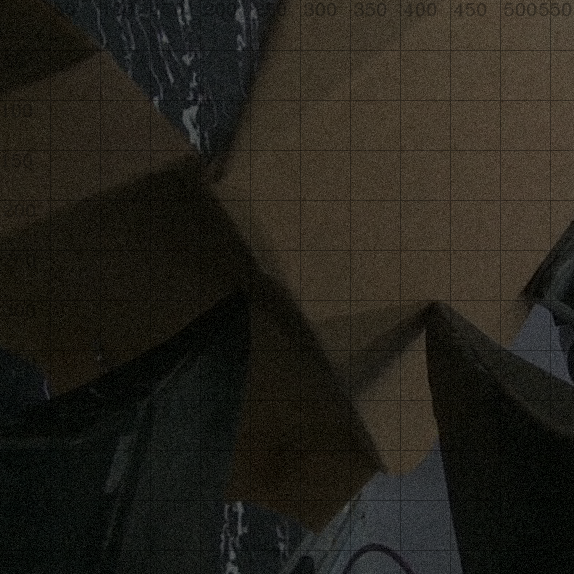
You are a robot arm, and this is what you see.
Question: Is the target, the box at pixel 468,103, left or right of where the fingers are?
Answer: right

